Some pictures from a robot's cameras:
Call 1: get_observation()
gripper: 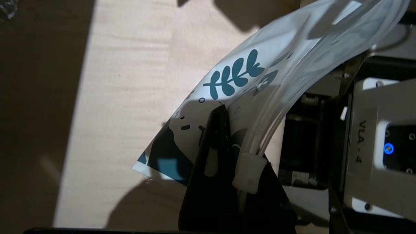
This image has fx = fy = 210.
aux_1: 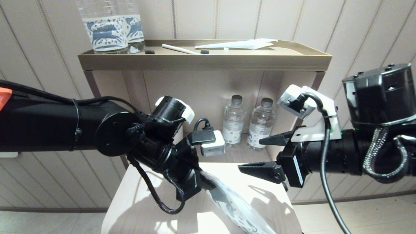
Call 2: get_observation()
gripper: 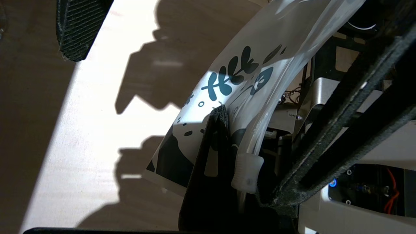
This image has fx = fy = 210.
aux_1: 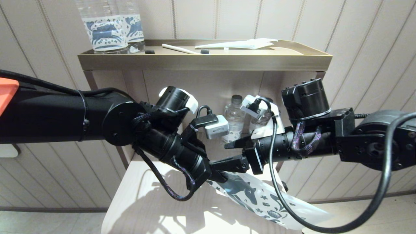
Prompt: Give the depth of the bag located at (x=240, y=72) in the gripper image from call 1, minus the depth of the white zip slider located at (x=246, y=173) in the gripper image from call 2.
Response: 0.064 meters.

